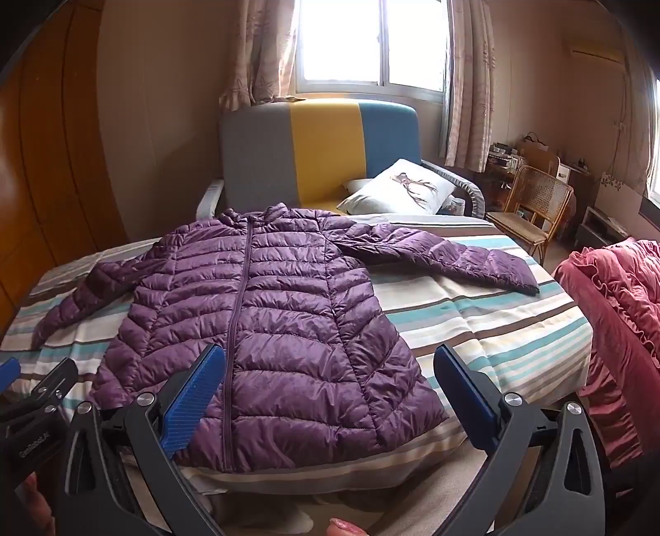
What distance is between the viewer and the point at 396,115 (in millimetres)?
1190

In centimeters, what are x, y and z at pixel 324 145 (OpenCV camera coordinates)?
(-2.5, -66.0, 116.8)

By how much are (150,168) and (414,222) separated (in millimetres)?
1605

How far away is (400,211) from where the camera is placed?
87.2cm

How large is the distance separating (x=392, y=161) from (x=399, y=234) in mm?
970

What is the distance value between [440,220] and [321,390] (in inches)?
23.43

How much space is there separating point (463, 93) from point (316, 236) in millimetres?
1564

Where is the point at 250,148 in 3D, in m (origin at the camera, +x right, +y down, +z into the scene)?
(-0.390, -0.624, 1.090)

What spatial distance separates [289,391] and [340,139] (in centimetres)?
125.0

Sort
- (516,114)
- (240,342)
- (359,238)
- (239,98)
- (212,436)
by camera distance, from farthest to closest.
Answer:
(516,114), (239,98), (359,238), (240,342), (212,436)

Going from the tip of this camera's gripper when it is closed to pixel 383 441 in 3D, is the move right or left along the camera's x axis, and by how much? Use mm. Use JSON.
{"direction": "right", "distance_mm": 50}

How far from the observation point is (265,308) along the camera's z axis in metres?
0.340

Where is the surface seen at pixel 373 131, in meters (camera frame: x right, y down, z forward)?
(0.232, -0.778, 1.193)

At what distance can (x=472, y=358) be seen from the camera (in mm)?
294

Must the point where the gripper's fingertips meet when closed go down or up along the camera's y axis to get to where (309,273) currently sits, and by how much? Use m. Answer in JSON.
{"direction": "up", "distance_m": 0.040}

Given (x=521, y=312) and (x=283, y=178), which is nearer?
(x=521, y=312)

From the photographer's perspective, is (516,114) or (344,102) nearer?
(344,102)

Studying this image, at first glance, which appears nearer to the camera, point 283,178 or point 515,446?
point 515,446

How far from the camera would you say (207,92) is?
1045mm

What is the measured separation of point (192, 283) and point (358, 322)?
28.3 cm

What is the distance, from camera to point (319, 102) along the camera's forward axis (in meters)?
1.088

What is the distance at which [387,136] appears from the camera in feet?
4.011

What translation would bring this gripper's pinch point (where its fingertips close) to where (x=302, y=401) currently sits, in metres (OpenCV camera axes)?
(-0.027, 0.085, 0.094)

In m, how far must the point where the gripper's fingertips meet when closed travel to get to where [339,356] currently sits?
0.159

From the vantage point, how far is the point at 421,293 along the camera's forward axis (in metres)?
0.410

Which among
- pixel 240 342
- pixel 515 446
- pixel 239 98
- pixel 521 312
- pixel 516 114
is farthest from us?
pixel 516 114

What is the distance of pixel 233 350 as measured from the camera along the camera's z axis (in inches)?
10.79
